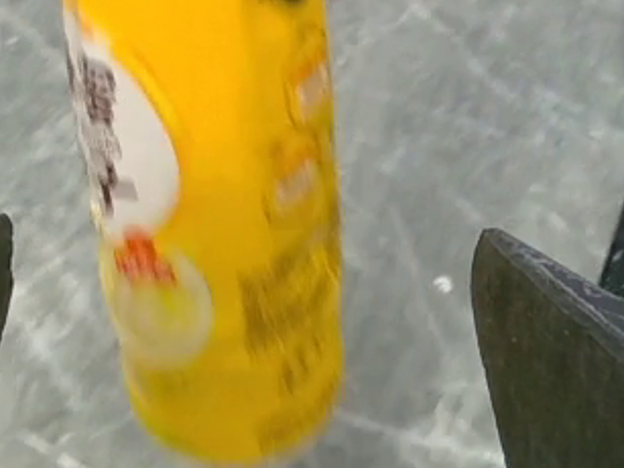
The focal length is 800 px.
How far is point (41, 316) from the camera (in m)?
0.397
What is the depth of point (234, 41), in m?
0.154
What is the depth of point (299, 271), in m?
0.193
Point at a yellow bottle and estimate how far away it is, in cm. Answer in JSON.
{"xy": [198, 70], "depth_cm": 15.5}
